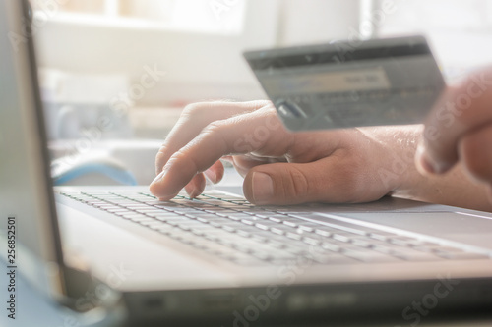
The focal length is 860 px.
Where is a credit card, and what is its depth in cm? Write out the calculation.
Position in the image: (350, 81)
Endpoints: (262, 83), (443, 81)
Size in pixels = √((443 - 262)² + (83 - 81)²) = 181 px
Real size ≈ 8.2 cm
Depth = focal length · real size / size in pixels = 860 · 8.2 / 181 = 39.0 cm
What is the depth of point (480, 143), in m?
0.36
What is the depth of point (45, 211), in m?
0.36
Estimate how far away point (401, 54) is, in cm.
37.9
